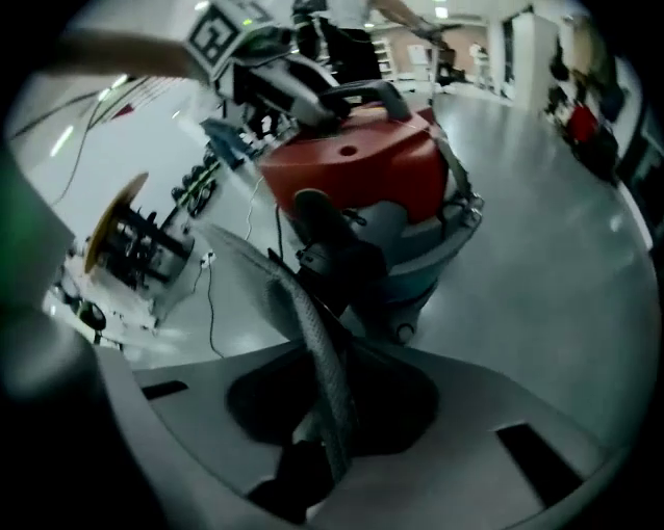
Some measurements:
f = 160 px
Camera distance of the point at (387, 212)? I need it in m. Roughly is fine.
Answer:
0.12 m
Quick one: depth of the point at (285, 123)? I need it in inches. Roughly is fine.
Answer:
83 in
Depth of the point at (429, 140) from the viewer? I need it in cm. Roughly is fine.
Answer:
11 cm
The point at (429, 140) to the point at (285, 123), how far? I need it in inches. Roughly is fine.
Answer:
126 in
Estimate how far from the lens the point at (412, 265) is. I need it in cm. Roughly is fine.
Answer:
16 cm
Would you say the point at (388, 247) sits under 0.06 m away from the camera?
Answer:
no
